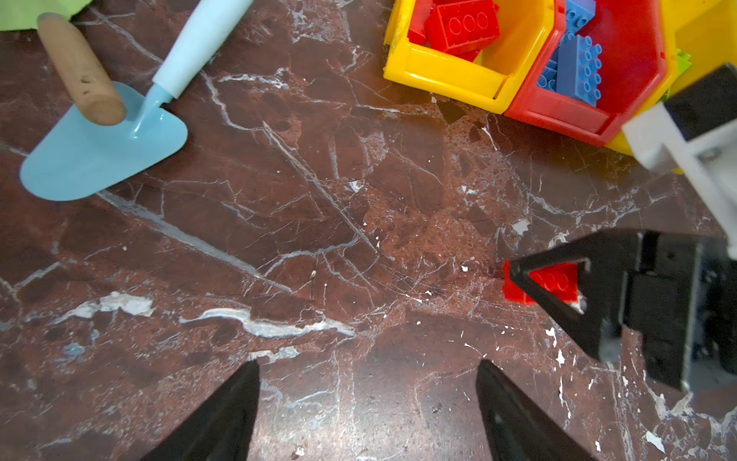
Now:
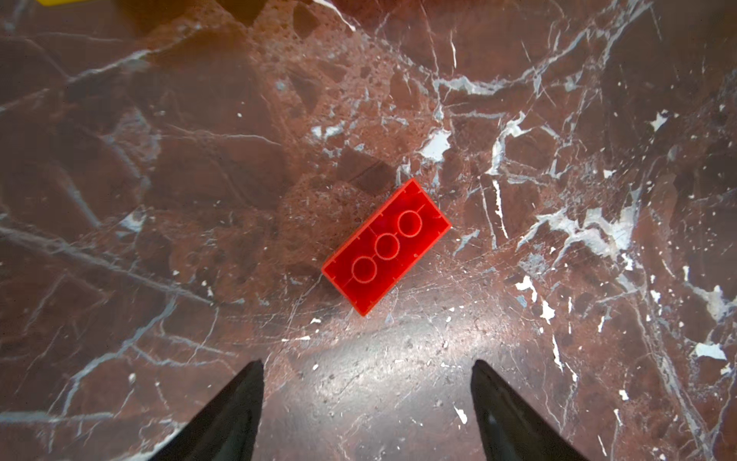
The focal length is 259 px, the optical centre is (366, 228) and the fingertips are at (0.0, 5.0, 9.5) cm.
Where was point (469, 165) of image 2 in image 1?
[535, 245]
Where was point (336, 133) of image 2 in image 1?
[473, 194]
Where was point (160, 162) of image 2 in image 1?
[382, 163]
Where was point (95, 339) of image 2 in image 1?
[305, 239]
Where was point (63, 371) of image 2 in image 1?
[278, 248]
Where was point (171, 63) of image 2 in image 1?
[406, 121]
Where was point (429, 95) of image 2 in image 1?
[523, 199]
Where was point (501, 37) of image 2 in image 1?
[564, 189]
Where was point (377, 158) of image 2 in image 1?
[489, 217]
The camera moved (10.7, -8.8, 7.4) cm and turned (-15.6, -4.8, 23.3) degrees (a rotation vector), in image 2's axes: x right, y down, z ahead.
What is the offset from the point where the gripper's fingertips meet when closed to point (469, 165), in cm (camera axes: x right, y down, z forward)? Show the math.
Match in image 1: (535, 245)
Lens distortion: small
Without the rotation = (535, 245) rotated by (15.6, 4.8, -23.3) degrees = (555, 92)
Disparity in x = 555 - 469 = 86 px
Pixels from centre = 555 - 366 = 189 px
Depth = (focal length * move right - pixels from centre * move ahead) / disparity = (259 * 10.7 - 189 * 7.4) / 86 = (2771.3 - 1398.6) / 86 = 1372.7 / 86 = 16.0 cm
Right of the camera ≈ 6.3 cm
Down from the camera ≈ -3.6 cm
From the fingertips = (right, down, depth) - fingertips = (6.3, -3.6, 16.0) - (0.0, 5.0, 9.5) = (6.3, -8.6, 6.5) cm
Between the fingers? no
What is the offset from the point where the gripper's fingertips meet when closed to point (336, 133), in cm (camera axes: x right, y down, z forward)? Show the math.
Match in image 1: (473, 194)
Lens distortion: small
Without the rotation = (473, 194) rotated by (15.6, 4.8, -23.3) degrees = (470, 65)
Disparity in x = 470 - 336 = 134 px
Pixels from centre = 470 - 366 = 104 px
Depth = (focal length * move right - pixels from centre * move ahead) / disparity = (259 * 10.7 - 104 * 7.4) / 134 = (2771.3 - 769.6) / 134 = 2001.7 / 134 = 14.9 cm
Right of the camera ≈ -1.7 cm
Down from the camera ≈ -5.1 cm
From the fingertips = (right, down, depth) - fingertips = (-1.7, -5.1, 14.9) - (0.0, 5.0, 9.5) = (-1.7, -10.1, 5.4) cm
Between the fingers? no
